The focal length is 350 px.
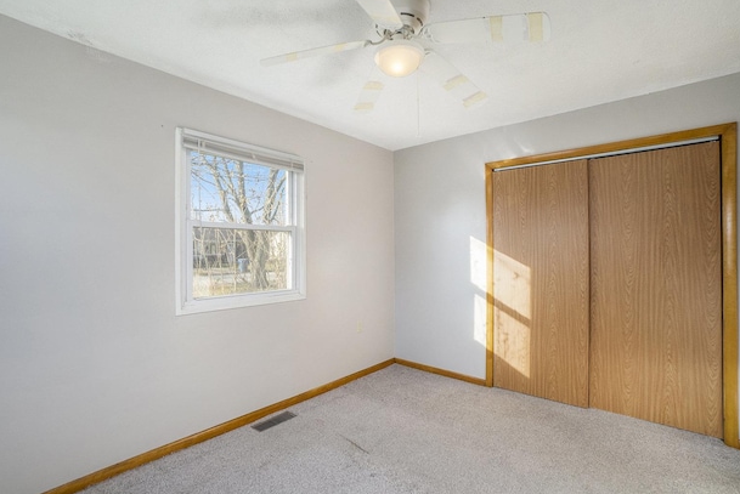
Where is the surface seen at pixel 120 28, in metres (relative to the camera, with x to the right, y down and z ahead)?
(-1.29, -1.13, 1.79)

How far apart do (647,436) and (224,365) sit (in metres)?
2.95

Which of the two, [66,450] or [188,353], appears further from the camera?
[188,353]

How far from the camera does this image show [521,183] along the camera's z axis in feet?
10.2

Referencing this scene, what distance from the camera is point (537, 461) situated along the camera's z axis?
6.89 ft

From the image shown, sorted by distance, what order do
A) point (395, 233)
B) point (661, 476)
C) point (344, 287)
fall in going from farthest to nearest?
point (395, 233), point (344, 287), point (661, 476)

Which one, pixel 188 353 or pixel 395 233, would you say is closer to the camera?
pixel 188 353

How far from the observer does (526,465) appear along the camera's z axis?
81.4 inches

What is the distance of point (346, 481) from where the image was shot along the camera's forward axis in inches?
76.2

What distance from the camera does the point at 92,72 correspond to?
1.93 m

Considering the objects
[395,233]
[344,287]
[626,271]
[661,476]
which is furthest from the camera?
[395,233]

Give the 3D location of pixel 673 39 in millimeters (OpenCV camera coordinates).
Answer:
(1648, -1127, 1913)

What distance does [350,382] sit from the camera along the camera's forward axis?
11.1 ft

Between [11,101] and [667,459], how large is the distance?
4.10 meters

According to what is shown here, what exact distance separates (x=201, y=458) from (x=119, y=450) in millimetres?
444

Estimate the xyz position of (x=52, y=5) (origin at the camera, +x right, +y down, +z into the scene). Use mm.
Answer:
(-1486, -1132, 1626)

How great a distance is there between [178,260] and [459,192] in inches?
101

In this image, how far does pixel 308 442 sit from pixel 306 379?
73 cm

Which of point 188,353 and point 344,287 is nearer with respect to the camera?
point 188,353

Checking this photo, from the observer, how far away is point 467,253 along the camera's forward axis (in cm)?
345

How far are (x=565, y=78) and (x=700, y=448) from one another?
8.31 feet

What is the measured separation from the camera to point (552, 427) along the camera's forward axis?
2.51m

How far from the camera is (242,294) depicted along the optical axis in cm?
264
